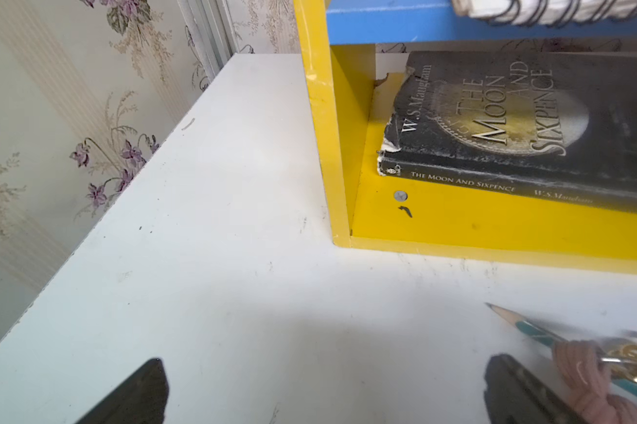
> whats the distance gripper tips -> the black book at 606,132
Around 24.2 cm, I'd say.
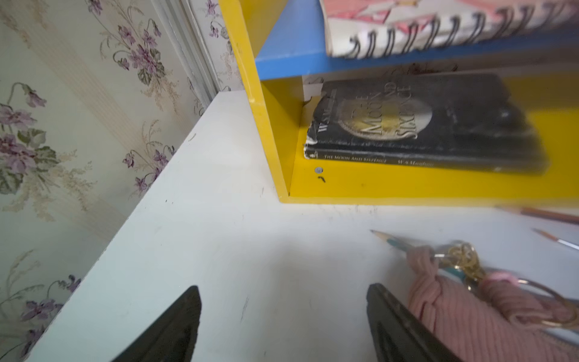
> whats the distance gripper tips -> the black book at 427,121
Around 23.6 cm, I'd say.
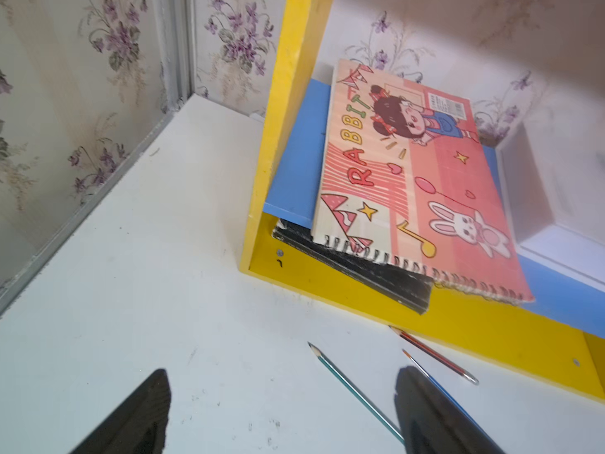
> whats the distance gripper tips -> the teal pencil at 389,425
Around 27.5 cm, I'd say.
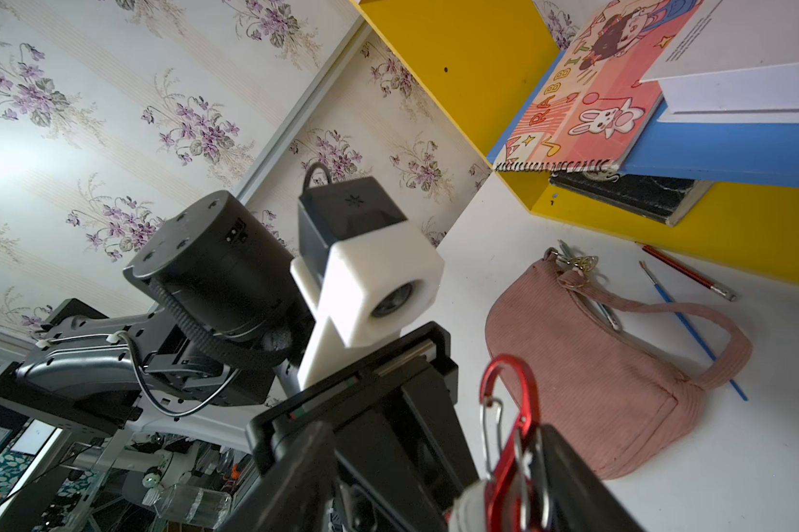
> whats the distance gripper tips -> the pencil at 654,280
Around 38.4 cm, I'd say.
